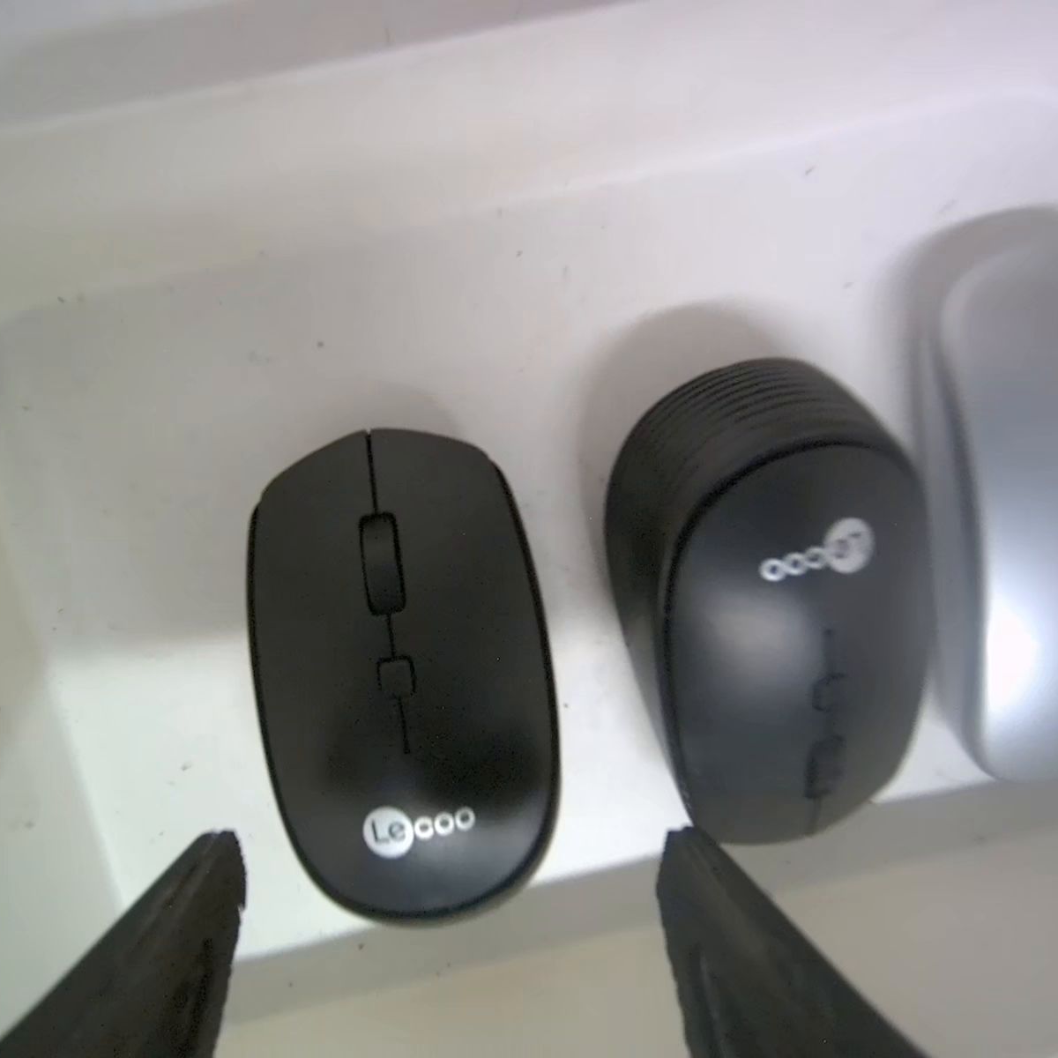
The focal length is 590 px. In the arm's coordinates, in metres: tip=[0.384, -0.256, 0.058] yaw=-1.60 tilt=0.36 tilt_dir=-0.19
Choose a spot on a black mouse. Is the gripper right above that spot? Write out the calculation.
Black mouse: at (399, 677)
Spot straight below the gripper: (453, 793)
Error right in the image ≈ -0.010 m
Error up in the image ≈ 0.021 m
Image right, in the arm's axes = (cos(yaw), sin(yaw)) = (cos(-1.60), sin(-1.60)) = (-0.029, -1.000)
Image up, in the arm's axes = (-sin(yaw), cos(yaw)) = (1.000, -0.029)
Move = error right * image right + error up * image up = -0.010 * (-0.029, -1.000) + 0.021 * (1.000, -0.029) = (0.021, 0.009) m
New position = tip + move = (0.384, -0.256) + (0.021, 0.009) = (0.405, -0.247) m
Length of the move = sqrt(0.021^2 + 0.009^2) = 0.023 m
Lined up (within 0.02 m)? 0.023 >= 0.02, so no
